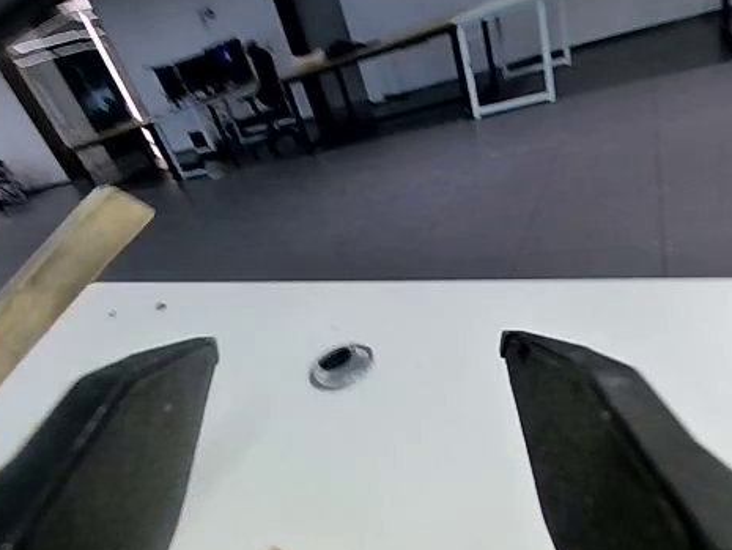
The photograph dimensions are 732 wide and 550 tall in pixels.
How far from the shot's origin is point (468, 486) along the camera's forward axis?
24.1 centimetres

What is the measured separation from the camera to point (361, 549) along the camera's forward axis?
9.06 inches

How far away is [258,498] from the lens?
275mm

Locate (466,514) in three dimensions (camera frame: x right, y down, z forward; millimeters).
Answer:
(49, 117, 230)

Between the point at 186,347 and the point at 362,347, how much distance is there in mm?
277

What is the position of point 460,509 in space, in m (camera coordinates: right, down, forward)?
(0.047, 0.117, 0.233)

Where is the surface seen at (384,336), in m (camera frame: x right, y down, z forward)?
(0.015, 0.048, 0.365)

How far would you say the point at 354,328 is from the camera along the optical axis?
383 mm

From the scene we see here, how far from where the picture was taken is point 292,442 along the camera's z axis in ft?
0.998

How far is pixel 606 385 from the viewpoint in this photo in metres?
0.066

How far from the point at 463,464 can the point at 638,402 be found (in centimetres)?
20.9

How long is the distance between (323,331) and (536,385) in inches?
12.50

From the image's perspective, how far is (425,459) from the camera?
0.862ft

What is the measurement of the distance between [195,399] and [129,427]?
0.023m

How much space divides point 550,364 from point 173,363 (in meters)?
0.063

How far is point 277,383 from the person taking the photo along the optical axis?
357 mm

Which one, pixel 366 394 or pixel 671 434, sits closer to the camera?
pixel 671 434

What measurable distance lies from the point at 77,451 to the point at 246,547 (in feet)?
0.749

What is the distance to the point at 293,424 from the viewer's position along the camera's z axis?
318 mm
